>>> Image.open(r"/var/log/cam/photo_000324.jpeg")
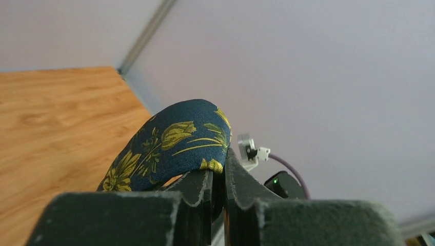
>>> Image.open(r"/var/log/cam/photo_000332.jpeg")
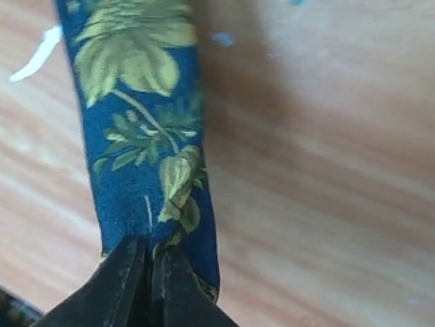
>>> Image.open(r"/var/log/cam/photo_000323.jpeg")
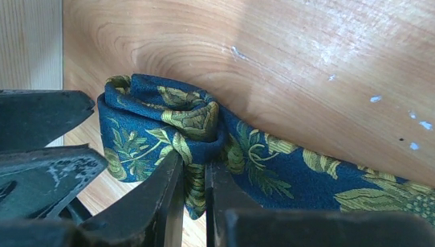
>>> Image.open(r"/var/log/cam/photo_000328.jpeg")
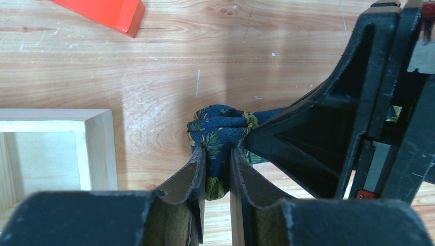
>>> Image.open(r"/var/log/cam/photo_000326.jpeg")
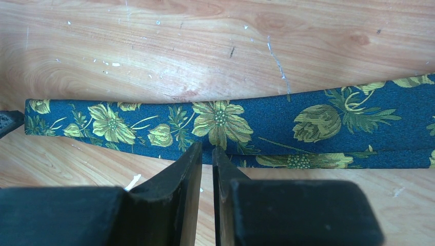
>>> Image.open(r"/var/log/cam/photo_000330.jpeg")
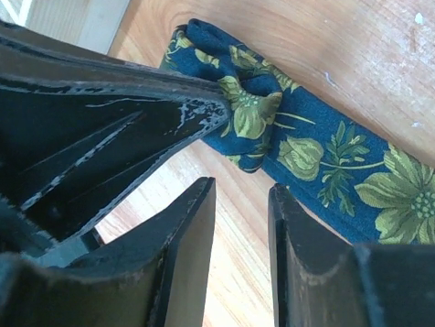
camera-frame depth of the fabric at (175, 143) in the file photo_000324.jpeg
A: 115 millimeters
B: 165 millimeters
A
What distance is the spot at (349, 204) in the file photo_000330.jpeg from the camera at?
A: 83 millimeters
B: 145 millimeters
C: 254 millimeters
B
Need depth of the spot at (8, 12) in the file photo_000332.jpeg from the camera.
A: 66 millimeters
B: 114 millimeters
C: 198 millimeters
C
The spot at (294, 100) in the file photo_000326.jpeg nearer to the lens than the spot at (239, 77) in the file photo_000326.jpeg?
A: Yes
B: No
A
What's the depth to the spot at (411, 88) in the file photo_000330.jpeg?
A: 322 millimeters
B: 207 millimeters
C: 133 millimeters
C
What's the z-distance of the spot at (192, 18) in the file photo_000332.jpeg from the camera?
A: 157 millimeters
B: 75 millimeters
A
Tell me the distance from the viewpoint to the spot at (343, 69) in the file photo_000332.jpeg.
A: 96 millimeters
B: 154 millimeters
B
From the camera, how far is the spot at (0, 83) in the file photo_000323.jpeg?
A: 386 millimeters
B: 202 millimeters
B
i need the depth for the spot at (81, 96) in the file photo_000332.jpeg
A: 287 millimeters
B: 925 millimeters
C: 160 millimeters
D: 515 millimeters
C
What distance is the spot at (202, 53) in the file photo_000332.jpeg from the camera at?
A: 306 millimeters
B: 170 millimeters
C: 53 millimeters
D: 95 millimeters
B
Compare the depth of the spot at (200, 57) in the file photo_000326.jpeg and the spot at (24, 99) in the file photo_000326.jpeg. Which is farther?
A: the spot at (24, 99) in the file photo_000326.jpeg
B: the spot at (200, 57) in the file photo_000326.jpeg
A
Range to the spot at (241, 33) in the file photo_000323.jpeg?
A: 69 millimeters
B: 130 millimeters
B
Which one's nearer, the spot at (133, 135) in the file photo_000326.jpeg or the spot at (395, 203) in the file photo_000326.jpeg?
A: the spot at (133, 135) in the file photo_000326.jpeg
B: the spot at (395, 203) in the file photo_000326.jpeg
B
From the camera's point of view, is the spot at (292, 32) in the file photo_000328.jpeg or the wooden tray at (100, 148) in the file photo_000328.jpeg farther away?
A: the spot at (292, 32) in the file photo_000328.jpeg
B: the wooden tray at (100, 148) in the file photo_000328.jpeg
A
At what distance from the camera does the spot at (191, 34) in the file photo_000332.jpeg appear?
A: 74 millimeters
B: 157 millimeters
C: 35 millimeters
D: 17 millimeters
B
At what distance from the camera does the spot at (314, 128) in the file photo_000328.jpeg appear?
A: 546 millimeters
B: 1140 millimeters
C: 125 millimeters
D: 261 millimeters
C
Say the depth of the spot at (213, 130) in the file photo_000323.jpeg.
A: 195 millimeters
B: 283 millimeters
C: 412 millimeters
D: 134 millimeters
D
